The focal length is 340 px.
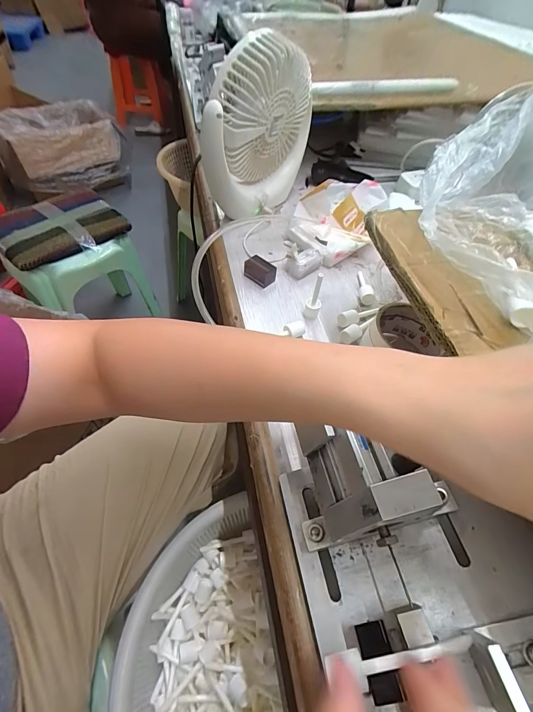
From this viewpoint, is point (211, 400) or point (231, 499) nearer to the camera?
point (211, 400)

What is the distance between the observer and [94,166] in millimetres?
1767

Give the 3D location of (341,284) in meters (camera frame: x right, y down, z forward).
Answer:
(0.105, -0.100, 0.476)

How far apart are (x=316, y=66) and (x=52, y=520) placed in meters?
0.91

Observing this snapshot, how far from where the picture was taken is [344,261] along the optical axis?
0.50 meters

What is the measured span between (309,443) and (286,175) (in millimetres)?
472

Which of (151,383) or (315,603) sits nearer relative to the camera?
(151,383)

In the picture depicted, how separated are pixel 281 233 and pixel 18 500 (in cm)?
47.3

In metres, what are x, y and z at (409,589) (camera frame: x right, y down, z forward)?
(0.097, 0.158, 0.230)

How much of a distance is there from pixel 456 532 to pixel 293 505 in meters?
0.12

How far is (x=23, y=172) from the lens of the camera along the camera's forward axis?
5.427 feet

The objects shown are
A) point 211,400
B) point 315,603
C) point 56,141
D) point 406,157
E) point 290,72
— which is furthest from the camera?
point 56,141

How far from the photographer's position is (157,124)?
7.452 feet

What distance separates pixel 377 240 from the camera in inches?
12.34

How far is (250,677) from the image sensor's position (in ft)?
1.18

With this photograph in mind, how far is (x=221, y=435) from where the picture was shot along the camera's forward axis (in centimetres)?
41.3

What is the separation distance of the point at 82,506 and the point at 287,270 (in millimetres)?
373

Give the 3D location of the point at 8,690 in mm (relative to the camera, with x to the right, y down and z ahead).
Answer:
(-201, 260, 264)

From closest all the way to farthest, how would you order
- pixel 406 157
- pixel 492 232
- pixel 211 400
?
pixel 211 400
pixel 492 232
pixel 406 157

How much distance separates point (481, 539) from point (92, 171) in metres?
2.12

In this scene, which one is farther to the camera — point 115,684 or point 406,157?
point 406,157

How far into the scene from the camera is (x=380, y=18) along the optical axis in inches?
38.57

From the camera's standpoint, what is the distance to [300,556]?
10.15 inches
